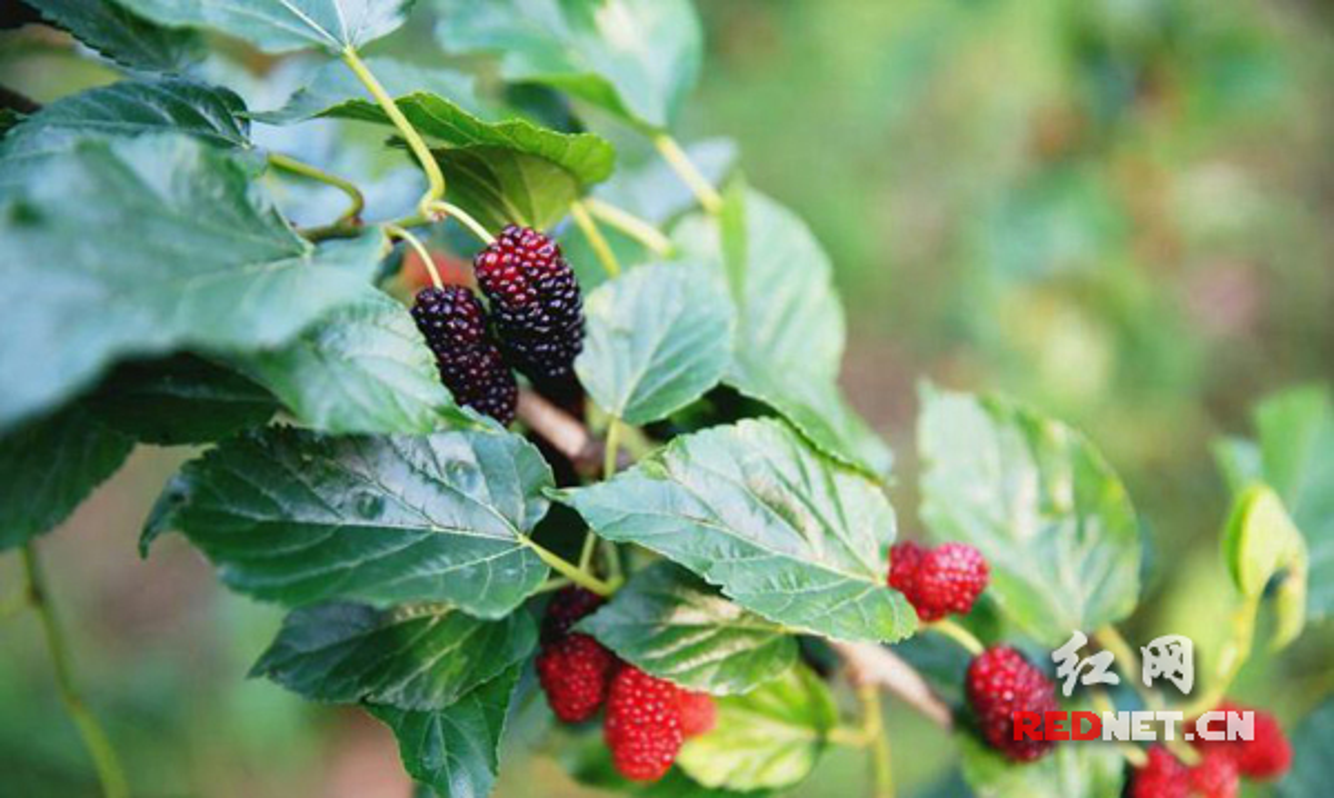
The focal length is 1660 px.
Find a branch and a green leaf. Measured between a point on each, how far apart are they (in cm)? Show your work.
Branch: pixel (852, 652), depth ≈ 30.1 cm
Green leaf: pixel (367, 516), depth ≈ 24.8 cm
Offset in the image plane ≈ 8.3 cm
Depth offset = 30.1 - 24.8 = 5.3 cm
Distance = √(offset in the image plane² + depth offset²) = √(8.3² + 5.3²) = 9.8 cm
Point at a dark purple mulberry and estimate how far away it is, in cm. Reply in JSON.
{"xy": [532, 303], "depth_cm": 25.7}
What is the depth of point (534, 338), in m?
0.27
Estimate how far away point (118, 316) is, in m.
0.20
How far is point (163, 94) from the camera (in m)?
0.26
